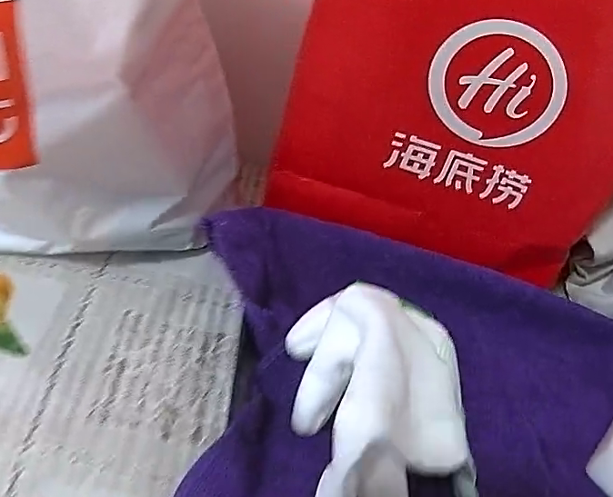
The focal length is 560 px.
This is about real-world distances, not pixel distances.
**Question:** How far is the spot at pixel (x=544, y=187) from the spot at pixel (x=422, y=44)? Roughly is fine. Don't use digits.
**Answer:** Thirteen centimetres

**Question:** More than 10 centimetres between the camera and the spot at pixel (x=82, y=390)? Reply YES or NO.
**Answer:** YES

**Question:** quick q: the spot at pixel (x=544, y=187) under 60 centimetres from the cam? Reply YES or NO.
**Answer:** YES

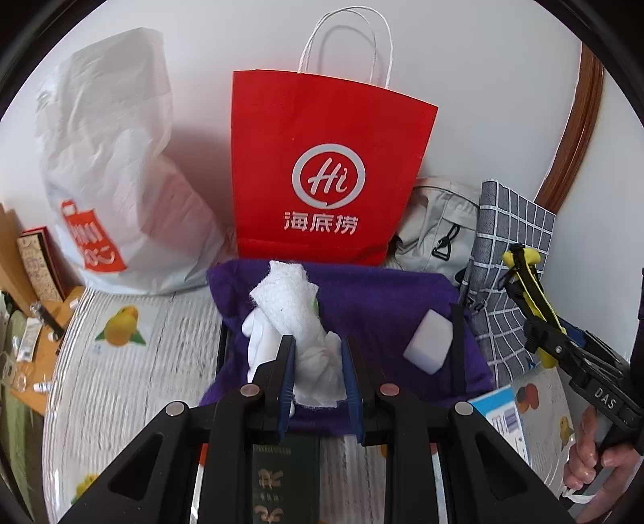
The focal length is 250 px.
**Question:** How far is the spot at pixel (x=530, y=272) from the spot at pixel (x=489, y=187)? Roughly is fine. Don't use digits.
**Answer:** Twenty-two centimetres

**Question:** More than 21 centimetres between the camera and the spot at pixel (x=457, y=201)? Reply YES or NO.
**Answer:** YES

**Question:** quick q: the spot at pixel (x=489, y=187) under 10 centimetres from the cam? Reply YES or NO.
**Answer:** NO

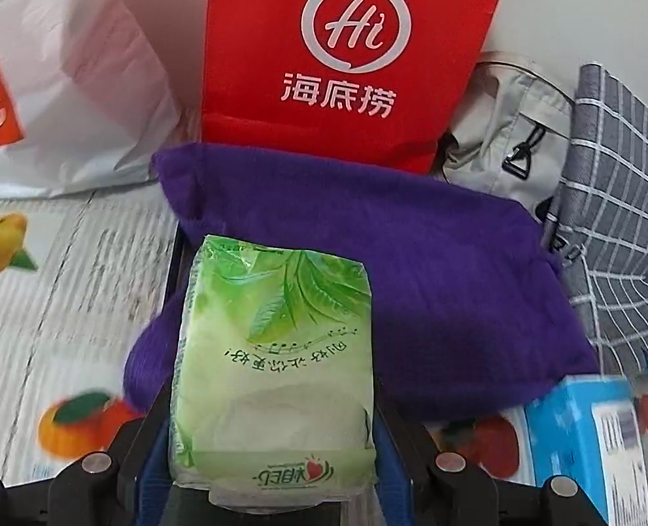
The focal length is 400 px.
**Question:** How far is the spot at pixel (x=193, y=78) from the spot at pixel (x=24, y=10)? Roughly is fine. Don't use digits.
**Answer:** Twenty-one centimetres

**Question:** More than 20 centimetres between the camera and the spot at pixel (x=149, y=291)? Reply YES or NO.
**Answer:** YES

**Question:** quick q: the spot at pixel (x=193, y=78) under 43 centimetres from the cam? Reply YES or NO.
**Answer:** YES

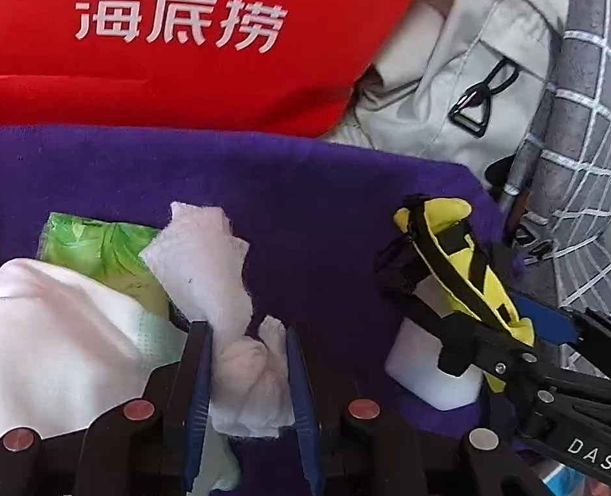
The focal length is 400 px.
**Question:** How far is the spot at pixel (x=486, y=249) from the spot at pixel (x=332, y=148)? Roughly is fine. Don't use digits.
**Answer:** Twelve centimetres

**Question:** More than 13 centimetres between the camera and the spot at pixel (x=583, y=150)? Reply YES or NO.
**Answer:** YES

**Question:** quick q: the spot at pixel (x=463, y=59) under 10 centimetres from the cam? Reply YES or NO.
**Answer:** NO

